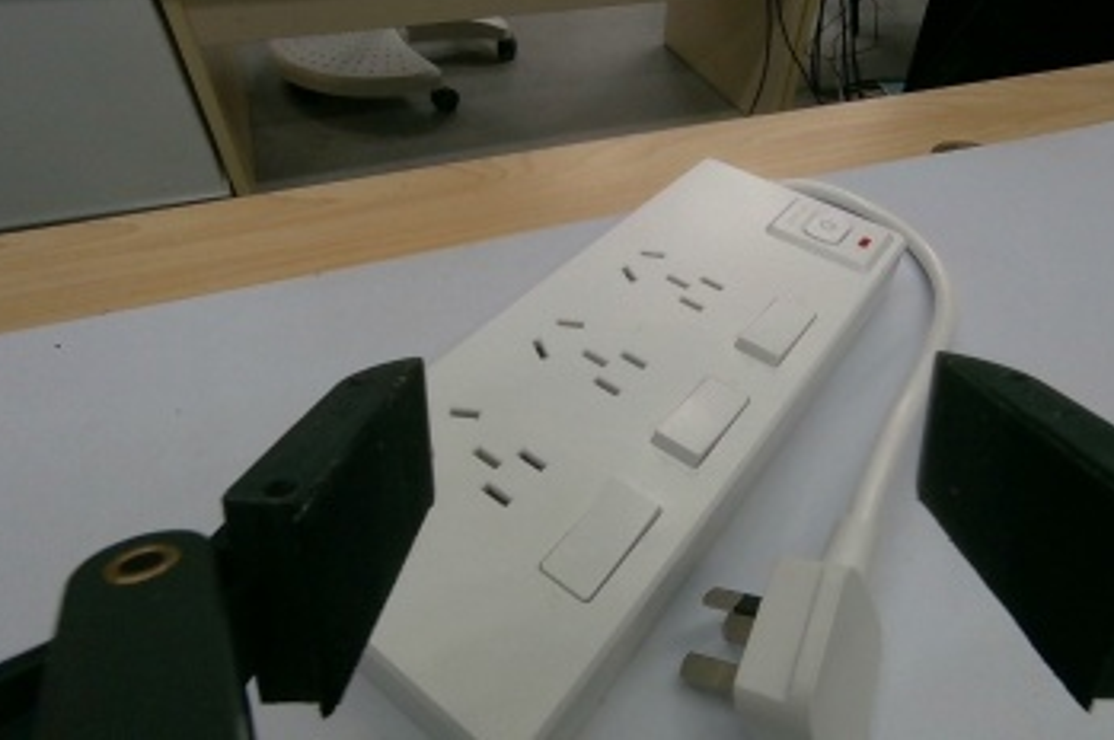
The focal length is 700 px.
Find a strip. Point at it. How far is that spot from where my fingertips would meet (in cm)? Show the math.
Where the fingertips would meet: pixel (663, 403), depth ≈ 11.4 cm
Strip: pixel (630, 413), depth ≈ 18.4 cm
Ahead = object depth - fingertip depth = 18.4 - 11.4 = 7.0 cm
Right of the fingertips ≈ -0.3 cm
Down from the fingertips ≈ 0.7 cm
Straight-line distance = √(ahead² + right² + down²) = √(7.0² + (-0.3)² + 0.7²) = 7.0 cm
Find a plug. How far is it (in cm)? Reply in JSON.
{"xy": [790, 652], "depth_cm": 13.1}
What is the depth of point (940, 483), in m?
0.099
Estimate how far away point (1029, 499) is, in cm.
8.0
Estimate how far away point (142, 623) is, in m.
0.055
